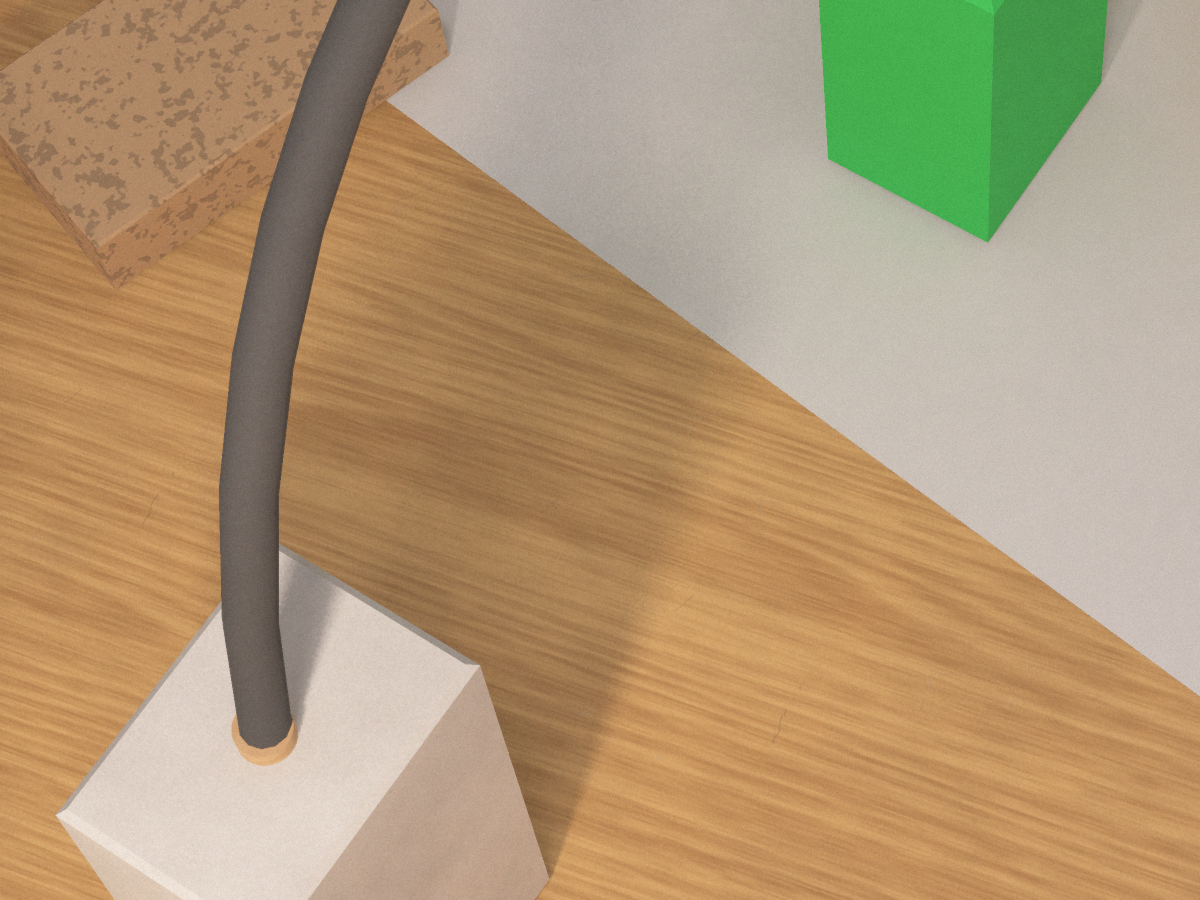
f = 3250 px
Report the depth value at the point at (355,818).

In camera coordinates, the point at (355,818) has a depth of 665 millimeters.

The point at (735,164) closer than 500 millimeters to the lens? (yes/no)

No.

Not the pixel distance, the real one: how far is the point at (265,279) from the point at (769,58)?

Going straight from the point at (265,279) to the point at (769,58) covers 358 millimeters.

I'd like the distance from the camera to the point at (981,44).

The z-distance from the camera to the point at (981,44) is 787 millimeters.

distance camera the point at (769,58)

In this image, the depth of the point at (769,58) is roughly 903 millimeters.

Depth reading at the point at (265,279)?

Measured from the camera, the point at (265,279) is 570 millimeters away.

